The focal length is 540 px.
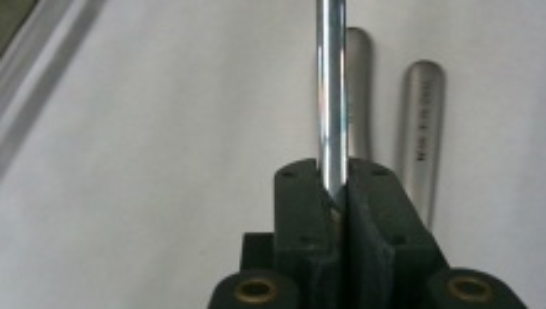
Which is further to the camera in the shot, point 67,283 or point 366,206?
point 67,283

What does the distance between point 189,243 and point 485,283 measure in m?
0.110

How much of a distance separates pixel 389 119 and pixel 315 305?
0.357ft

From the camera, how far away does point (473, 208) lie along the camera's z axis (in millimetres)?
161

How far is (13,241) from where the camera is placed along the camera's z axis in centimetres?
17.2

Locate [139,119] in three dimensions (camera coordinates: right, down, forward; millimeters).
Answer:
(-46, -12, 185)

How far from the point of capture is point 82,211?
174 millimetres

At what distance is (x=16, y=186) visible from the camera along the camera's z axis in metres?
0.180

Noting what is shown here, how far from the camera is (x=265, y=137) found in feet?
0.583

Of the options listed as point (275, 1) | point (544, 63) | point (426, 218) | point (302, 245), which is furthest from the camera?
point (275, 1)

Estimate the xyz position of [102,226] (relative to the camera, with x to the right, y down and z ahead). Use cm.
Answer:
(-5.4, 2.3, 17.1)

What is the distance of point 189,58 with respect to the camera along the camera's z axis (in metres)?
0.193

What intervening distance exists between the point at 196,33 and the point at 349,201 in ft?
0.398

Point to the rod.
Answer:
[327,30]

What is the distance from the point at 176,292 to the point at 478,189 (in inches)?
3.83

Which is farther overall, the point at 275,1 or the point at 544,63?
the point at 275,1

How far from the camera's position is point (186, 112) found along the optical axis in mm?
184

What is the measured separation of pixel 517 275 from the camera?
153 mm
